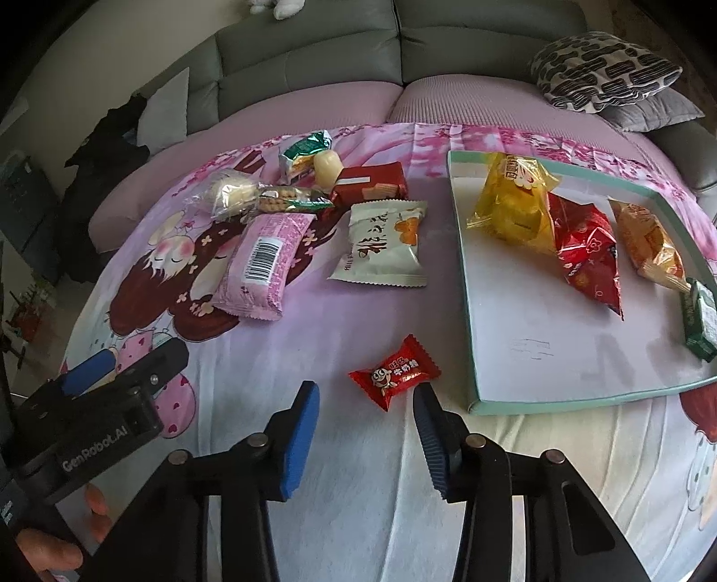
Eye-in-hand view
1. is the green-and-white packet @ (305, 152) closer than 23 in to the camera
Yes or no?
Yes.
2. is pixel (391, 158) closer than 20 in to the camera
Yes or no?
Yes.
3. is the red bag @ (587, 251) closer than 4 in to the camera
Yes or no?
No.
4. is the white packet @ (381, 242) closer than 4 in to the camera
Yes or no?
No.
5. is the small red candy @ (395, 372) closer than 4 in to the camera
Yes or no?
No.
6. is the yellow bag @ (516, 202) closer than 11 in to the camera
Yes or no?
Yes.
